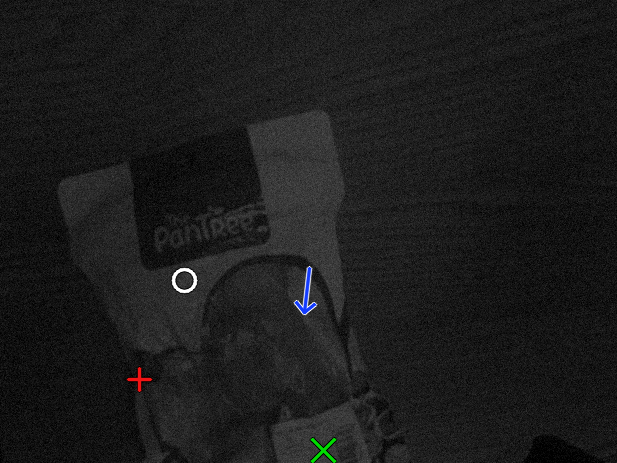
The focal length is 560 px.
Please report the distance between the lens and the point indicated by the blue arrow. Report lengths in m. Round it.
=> 0.31 metres.
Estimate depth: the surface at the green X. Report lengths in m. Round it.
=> 0.30 metres.
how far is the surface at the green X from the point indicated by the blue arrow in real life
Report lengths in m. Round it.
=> 0.07 metres.
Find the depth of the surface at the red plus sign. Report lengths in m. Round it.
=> 0.30 metres.
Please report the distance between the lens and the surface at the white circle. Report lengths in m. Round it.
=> 0.29 metres.
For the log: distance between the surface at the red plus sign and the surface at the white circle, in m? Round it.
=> 0.07 metres.
